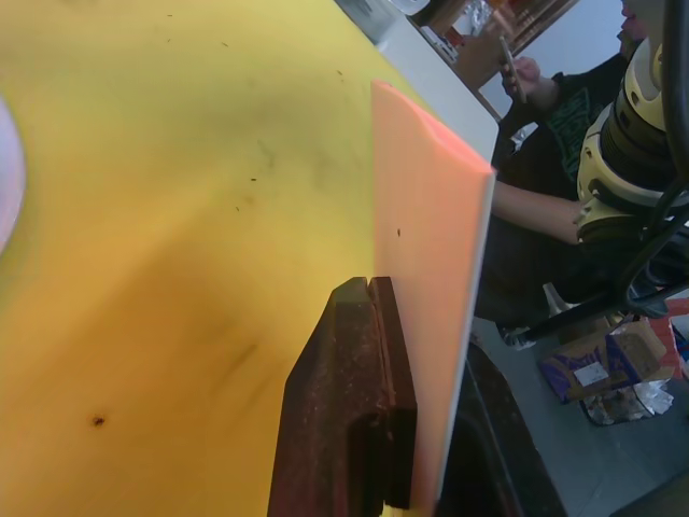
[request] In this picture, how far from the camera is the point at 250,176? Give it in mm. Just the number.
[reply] 177
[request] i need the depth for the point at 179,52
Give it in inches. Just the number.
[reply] 7.4
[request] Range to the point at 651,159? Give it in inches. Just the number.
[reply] 8.5
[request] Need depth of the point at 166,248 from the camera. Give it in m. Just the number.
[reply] 0.134
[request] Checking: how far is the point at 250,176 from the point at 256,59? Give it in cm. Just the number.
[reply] 8.9
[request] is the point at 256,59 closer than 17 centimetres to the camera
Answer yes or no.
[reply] No.
